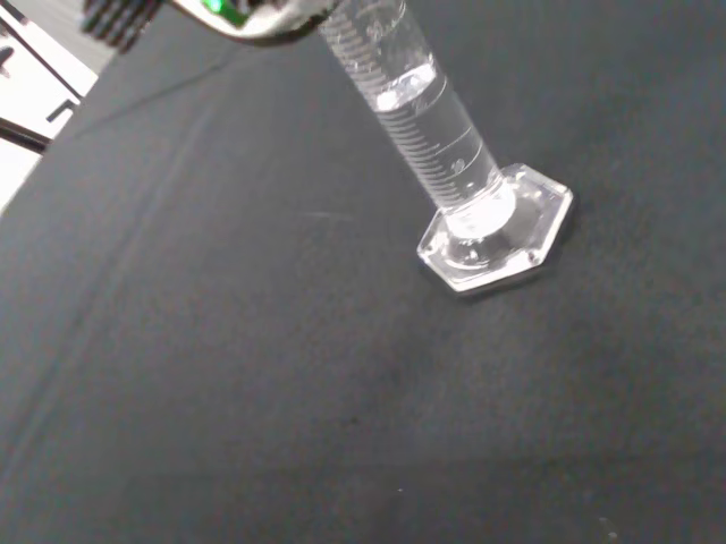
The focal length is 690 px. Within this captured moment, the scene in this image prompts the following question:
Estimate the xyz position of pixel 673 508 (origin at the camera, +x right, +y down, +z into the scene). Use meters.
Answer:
(0.079, 0.060, 0.179)

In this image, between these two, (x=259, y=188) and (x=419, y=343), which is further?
(x=259, y=188)

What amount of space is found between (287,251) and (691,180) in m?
0.186

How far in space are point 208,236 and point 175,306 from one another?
50mm

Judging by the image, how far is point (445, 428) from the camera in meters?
0.231

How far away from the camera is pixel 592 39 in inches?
12.76

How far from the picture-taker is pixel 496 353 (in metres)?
0.240

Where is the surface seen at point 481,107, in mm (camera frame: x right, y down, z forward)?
(56, -81, 336)

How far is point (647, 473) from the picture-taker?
188 mm

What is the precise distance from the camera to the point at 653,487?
185 millimetres

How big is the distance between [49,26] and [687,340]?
246.1cm

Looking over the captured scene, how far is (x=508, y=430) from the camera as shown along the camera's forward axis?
0.218 m

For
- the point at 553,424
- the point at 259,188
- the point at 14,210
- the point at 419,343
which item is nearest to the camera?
the point at 553,424

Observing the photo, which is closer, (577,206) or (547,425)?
(547,425)

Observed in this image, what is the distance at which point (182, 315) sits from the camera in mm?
362

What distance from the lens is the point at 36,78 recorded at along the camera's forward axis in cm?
303.7

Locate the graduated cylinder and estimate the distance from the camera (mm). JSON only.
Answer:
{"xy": [436, 130], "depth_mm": 230}

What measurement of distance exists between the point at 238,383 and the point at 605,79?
206mm
